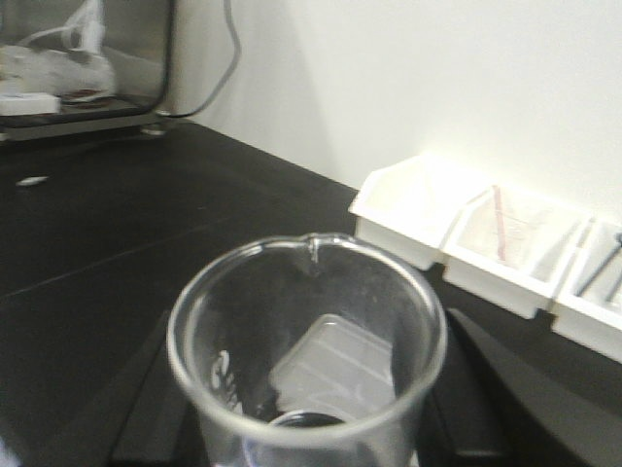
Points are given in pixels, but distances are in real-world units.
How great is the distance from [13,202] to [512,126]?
80.4 cm

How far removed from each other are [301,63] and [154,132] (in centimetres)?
37.7

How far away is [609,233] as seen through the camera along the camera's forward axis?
754mm

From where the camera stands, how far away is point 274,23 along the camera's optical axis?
105.5 cm

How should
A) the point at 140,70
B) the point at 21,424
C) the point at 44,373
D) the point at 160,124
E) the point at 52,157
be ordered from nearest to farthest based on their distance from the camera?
the point at 21,424 → the point at 44,373 → the point at 52,157 → the point at 140,70 → the point at 160,124

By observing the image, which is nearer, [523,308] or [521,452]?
[521,452]

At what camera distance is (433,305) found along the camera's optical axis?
10.1 centimetres

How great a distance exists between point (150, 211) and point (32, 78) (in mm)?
361

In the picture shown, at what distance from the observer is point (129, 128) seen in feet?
3.499

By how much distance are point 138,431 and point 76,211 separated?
72.9cm

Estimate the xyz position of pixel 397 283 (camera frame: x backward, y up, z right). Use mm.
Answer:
(-110, -15, 20)

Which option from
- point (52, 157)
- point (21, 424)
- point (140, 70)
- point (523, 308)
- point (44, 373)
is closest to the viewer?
point (21, 424)

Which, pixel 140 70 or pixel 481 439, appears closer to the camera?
pixel 481 439

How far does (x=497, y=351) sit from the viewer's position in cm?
9.0

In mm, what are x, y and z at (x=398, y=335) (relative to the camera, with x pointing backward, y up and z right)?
(-109, -27, 20)

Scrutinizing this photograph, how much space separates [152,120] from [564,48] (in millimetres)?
820

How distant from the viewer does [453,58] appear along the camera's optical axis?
0.855 meters

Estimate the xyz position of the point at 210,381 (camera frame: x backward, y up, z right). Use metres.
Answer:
(-0.101, -0.035, -0.021)

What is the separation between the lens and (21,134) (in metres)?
0.836

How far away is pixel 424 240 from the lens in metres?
0.711

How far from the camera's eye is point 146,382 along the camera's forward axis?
8.6cm

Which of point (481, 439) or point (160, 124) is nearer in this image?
point (481, 439)

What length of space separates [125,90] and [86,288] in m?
0.595
